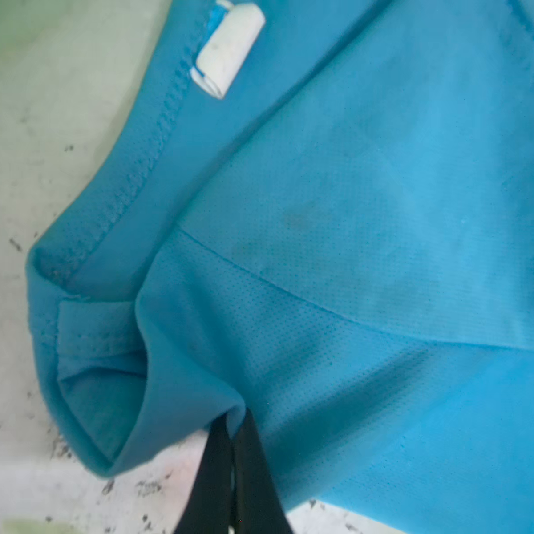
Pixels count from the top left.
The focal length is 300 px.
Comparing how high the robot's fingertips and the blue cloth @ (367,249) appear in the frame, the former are lower.
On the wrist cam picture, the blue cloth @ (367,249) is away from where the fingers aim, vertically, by 4.6 cm up.
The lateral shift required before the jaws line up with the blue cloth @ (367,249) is 4.4 cm right.
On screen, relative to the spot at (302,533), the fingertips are higher.
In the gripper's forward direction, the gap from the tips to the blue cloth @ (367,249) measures 2.6 cm.
